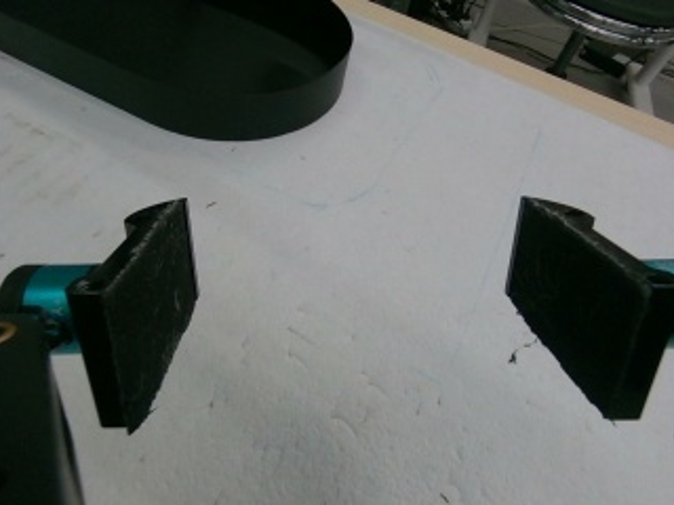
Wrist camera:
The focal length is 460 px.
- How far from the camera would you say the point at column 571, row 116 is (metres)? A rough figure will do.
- roughly 0.32 m
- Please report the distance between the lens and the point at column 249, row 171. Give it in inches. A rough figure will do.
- roughly 9 in
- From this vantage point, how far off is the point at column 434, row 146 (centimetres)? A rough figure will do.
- roughly 28 cm
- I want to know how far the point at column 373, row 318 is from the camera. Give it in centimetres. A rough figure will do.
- roughly 20 cm
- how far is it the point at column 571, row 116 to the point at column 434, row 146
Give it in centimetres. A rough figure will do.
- roughly 12 cm
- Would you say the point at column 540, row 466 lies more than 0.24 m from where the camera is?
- no
